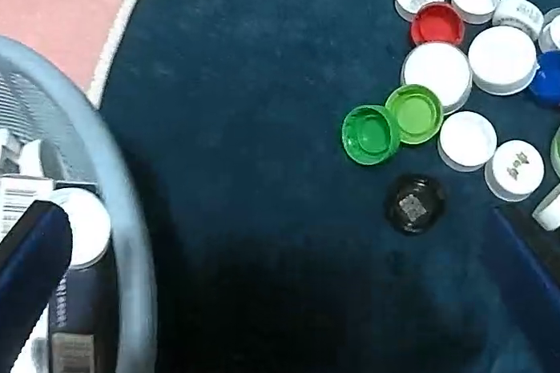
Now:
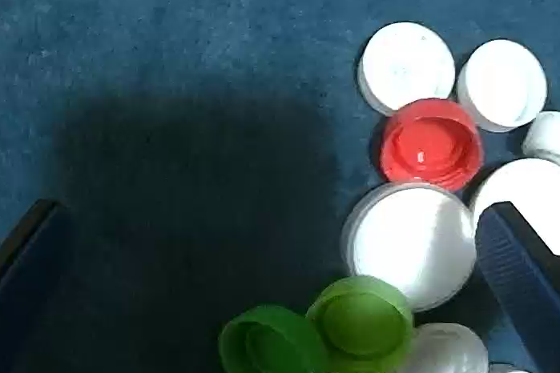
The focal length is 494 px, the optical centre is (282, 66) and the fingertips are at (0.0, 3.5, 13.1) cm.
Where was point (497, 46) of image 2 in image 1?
out of view
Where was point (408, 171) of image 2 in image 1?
[427, 38]
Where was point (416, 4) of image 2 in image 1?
out of view
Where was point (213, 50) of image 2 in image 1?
[317, 4]
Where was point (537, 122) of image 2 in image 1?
[500, 5]
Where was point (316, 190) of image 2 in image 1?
[381, 60]
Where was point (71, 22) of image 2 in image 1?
[237, 3]
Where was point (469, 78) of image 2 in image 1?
out of view
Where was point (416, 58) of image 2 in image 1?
out of view
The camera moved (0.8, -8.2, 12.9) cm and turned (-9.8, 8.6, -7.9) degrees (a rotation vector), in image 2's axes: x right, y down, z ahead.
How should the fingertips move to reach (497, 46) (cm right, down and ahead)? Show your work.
Same point in image 1: out of view, so can't triangulate
Depth ≈ 15.2 cm
Right of the camera ≈ 7.1 cm
Down from the camera ≈ -0.7 cm
From the fingertips = (right, down, depth) − fingertips = (7.1, -0.7, 15.2) − (0.0, 3.5, 13.1) = (7.1, -4.2, 2.1) cm
Between the fingers? no
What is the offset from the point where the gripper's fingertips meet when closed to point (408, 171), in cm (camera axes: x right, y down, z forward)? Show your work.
Same point in image 1: (427, 38)
Lens distortion: small
Without the rotation = (427, 38) rotated by (9.8, -8.6, 7.9) degrees = (360, -31)
Shift in y = -31 − 171 = -202 px
Pixels from centre = -31 − 66 = -97 px
Depth = (focal length × move down − pixels from centre × move ahead) ÷ shift = (494 × (-8.2) − (-97) × 12.9) ÷ (-202) = (-4050.8 − (-1251.3)) ÷ (-202) = -2799.5 ÷ (-202) = 13.9 cm
Right of the camera ≈ 3.7 cm
Down from the camera ≈ 3.1 cm
From the fingertips = (right, down, depth) − fingertips = (3.7, 3.1, 13.9) − (0.0, 3.5, 13.1) = (3.7, -0.4, 0.8) cm
Between the fingers? maybe
